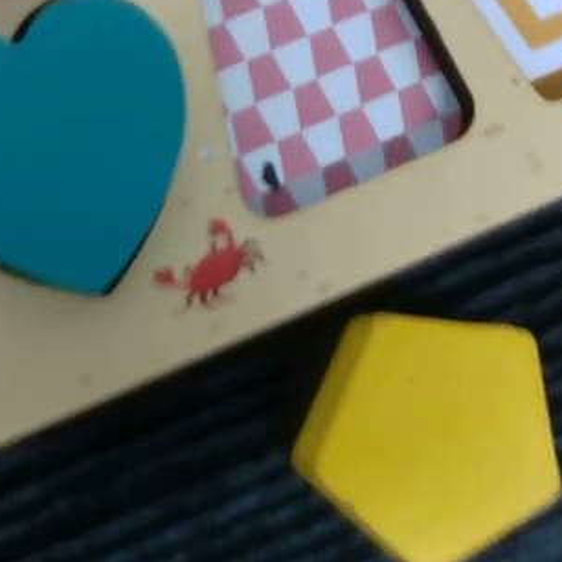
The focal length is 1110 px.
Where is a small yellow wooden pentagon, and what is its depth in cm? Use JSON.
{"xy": [427, 439], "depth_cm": 13.8}
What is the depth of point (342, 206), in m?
0.15
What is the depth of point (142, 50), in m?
0.14
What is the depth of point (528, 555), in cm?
15.9
